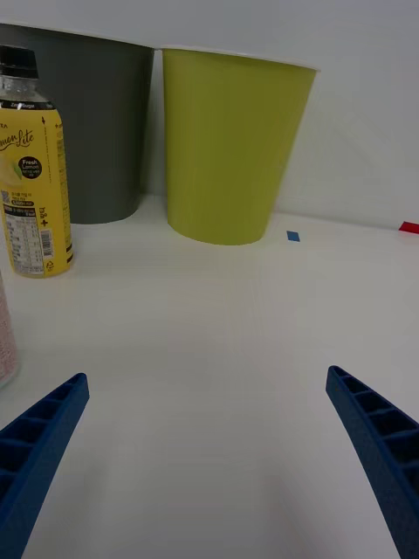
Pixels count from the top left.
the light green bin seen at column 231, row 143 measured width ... 0.17 metres
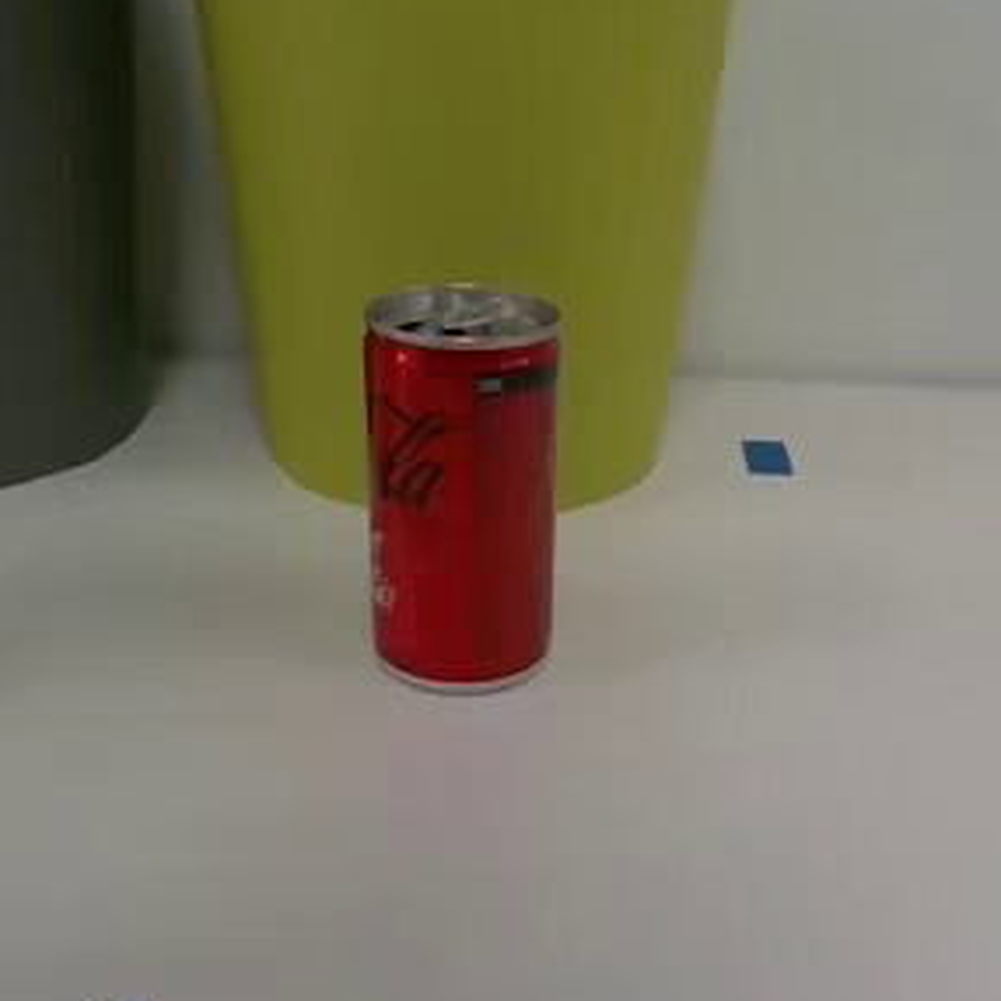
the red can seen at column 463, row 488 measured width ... 0.05 metres
